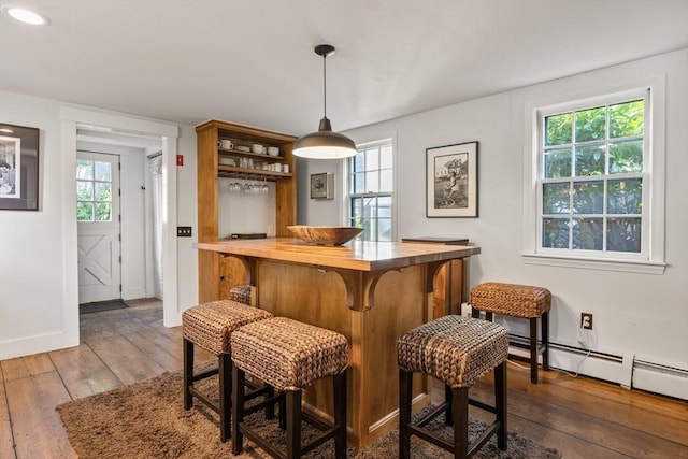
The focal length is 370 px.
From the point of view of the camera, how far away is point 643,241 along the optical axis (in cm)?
260

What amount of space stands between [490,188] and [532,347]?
1378 mm

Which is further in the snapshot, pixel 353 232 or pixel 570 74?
pixel 570 74

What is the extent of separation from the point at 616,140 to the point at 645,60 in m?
0.54

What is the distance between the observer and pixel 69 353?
10.9ft

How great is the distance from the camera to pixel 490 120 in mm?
3299

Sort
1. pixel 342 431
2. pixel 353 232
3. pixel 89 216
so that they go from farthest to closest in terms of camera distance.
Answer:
pixel 89 216 > pixel 353 232 > pixel 342 431

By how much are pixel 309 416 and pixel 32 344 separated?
9.68ft

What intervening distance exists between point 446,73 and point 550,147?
1.08m

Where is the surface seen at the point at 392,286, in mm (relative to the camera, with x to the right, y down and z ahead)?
(263, 307, 1991)

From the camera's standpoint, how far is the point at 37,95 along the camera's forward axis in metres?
3.24

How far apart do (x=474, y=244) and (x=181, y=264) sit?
316 centimetres

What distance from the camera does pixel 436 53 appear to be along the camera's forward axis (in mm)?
2457

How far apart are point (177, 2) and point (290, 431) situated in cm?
211

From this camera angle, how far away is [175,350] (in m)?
3.35

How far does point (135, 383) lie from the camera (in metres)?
2.65

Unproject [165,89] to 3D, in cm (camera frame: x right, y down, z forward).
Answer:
(-150, -117, 311)

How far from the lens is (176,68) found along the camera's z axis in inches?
106

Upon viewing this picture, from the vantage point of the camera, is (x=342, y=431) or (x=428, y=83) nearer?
(x=342, y=431)

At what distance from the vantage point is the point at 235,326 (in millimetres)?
1904

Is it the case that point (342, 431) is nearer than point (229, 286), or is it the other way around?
point (342, 431)

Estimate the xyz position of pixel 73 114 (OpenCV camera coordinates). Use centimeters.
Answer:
(-254, -108, 347)

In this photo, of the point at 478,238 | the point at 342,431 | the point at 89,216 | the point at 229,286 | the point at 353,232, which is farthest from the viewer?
the point at 89,216
